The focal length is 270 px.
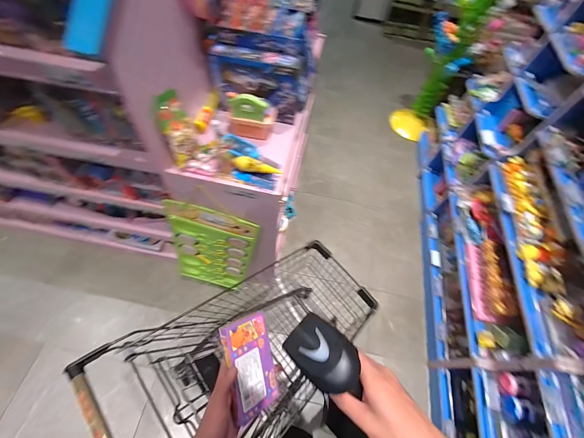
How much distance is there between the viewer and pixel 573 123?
3.342ft

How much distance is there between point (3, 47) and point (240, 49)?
0.539m

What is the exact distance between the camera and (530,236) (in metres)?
1.084

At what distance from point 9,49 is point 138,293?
4.118 feet

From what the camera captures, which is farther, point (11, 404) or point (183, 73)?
point (11, 404)

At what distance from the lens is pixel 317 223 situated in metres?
1.854

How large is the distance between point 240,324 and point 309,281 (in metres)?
0.777

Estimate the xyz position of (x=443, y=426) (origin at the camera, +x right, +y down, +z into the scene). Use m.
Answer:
(0.676, 0.924, 1.211)

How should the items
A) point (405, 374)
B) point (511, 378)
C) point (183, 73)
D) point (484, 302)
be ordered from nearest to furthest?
point (183, 73) → point (511, 378) → point (484, 302) → point (405, 374)

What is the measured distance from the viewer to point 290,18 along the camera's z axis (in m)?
0.900

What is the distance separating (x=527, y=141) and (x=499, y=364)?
944 mm

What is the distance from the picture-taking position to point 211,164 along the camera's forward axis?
30.82 inches

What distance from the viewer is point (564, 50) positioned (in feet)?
3.497

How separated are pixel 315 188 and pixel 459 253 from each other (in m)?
1.009

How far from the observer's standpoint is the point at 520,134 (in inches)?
52.40

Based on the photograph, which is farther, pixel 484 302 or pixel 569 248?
pixel 484 302

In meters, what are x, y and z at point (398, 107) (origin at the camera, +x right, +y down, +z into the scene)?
(0.912, -0.952, 2.315)

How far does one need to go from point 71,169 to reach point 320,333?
1.011 meters

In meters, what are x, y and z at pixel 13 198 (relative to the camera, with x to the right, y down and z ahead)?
(-1.330, -0.099, 1.296)

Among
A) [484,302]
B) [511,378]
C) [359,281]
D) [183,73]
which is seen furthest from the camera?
[359,281]

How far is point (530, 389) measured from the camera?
37.36 inches

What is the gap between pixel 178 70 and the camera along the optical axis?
766mm

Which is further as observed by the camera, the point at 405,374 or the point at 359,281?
the point at 359,281
